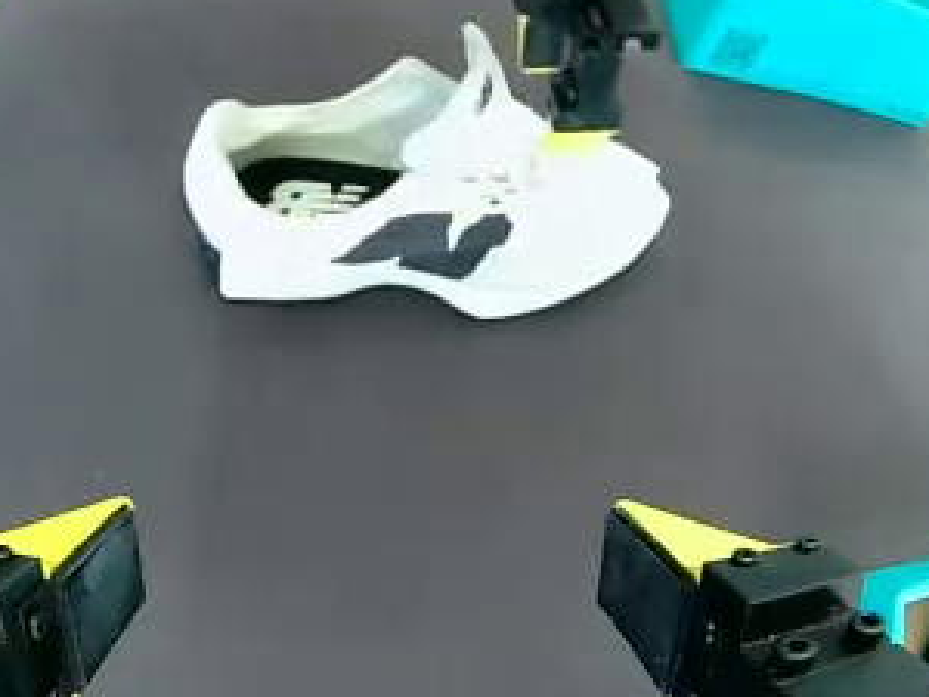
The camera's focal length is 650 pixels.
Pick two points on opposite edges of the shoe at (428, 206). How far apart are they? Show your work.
Actual size ≈ 14.4 cm
Edge pixels: (387, 73), (461, 310)
Size in the image = √((461 − 387)² + (310 − 73)²) = 248 px
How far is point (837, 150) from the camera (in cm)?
46.4
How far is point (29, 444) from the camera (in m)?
0.354
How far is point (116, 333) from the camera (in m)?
0.386
